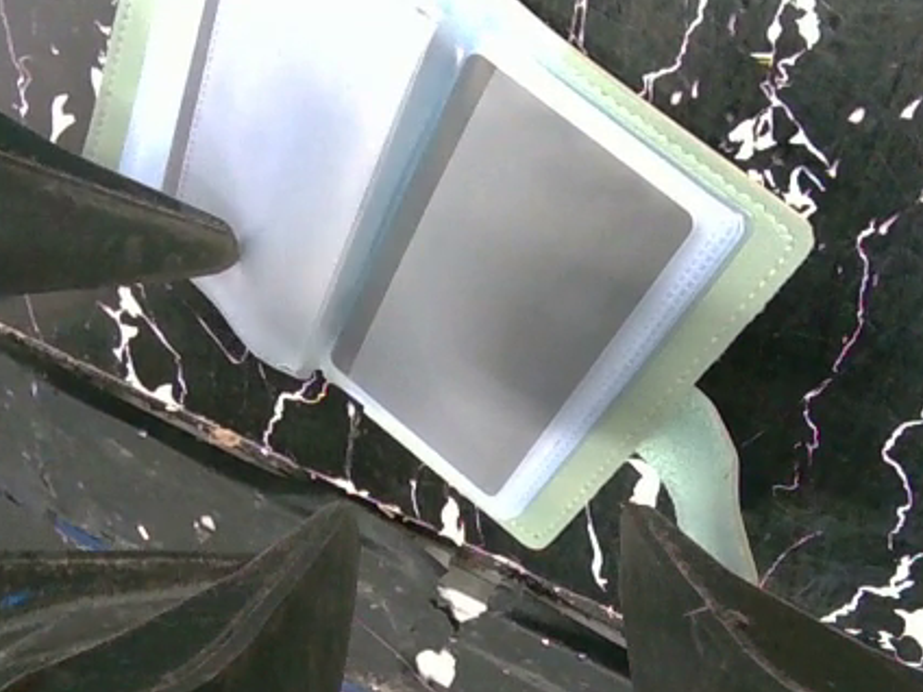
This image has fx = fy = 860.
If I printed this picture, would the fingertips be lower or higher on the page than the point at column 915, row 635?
higher
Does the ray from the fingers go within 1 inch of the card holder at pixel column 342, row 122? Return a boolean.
false
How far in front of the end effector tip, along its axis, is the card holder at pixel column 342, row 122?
approx. 3.1 inches
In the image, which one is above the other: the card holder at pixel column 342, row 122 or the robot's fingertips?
the card holder at pixel column 342, row 122
